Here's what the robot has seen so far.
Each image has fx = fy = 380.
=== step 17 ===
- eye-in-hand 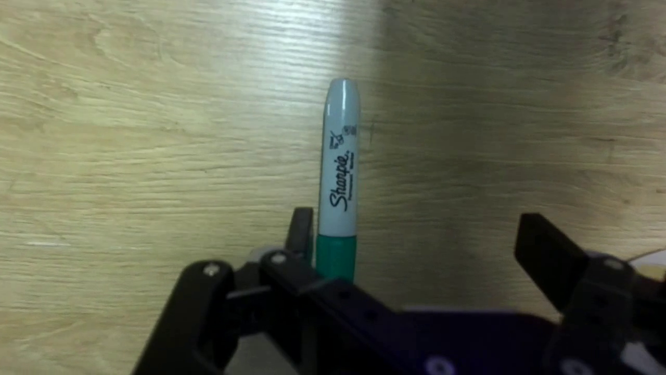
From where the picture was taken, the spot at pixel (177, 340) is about 3.3 inches away.
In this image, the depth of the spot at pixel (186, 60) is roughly 8.5 inches.
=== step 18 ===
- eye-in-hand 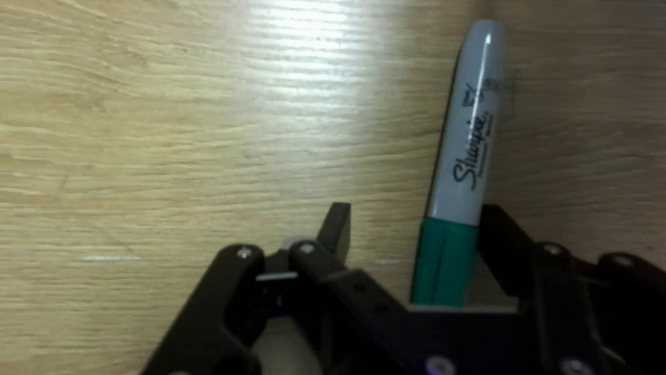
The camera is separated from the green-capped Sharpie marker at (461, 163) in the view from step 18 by 6.6 inches.
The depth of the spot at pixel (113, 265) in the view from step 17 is 8.9 inches.
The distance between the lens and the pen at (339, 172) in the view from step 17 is 8.5 inches.
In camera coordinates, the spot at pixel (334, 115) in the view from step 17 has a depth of 8.4 inches.
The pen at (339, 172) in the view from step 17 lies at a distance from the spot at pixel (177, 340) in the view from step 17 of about 5.7 inches.
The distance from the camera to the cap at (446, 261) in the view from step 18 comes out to 6.6 inches.
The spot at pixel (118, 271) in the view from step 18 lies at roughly 6.7 inches from the camera.
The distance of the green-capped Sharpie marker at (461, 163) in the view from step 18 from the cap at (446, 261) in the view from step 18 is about 1.7 inches.
